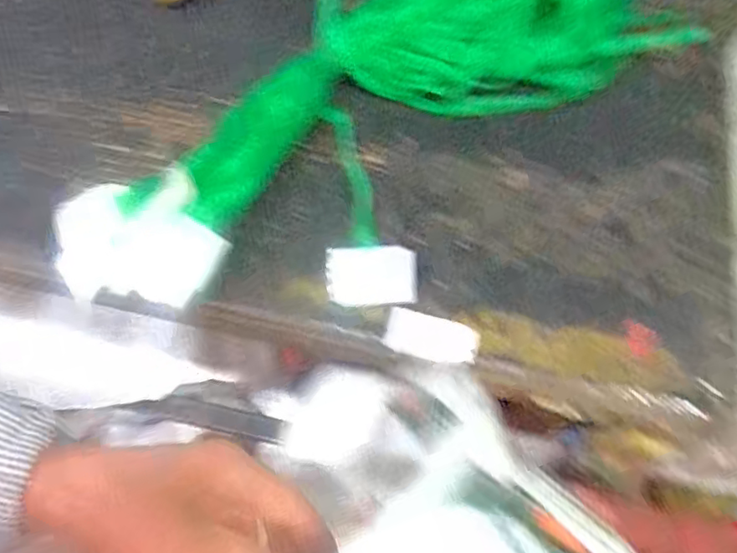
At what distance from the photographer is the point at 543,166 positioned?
1.778 ft

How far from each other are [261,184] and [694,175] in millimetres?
365

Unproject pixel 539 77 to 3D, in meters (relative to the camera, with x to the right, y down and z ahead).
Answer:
(0.155, -0.180, 0.558)

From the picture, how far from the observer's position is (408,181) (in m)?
0.530

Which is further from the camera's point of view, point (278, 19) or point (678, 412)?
point (278, 19)

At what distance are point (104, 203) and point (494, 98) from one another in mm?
340

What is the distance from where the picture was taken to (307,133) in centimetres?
52.9

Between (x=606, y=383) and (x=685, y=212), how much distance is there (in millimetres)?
164

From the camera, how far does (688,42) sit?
0.578 meters

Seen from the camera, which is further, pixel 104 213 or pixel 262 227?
pixel 262 227

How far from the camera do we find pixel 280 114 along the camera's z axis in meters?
0.524

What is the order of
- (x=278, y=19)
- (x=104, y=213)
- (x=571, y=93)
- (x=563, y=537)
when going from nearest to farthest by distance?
(x=563, y=537) < (x=104, y=213) < (x=571, y=93) < (x=278, y=19)

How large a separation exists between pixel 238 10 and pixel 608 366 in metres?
0.495

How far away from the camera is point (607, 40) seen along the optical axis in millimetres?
566

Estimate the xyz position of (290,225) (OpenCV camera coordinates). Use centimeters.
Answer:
(-6.4, -4.2, 50.5)

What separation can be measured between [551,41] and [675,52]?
12.0 centimetres

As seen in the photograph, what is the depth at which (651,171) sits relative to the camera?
52.9 centimetres

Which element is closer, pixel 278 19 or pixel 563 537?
pixel 563 537

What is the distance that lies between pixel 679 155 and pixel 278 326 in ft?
1.213

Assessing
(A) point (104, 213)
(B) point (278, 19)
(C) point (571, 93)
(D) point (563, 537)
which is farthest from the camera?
(B) point (278, 19)

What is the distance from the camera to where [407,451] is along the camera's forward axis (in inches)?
17.69

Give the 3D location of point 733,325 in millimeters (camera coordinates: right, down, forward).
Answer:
(271, 36, 458)

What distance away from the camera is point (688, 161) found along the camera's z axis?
20.68 inches
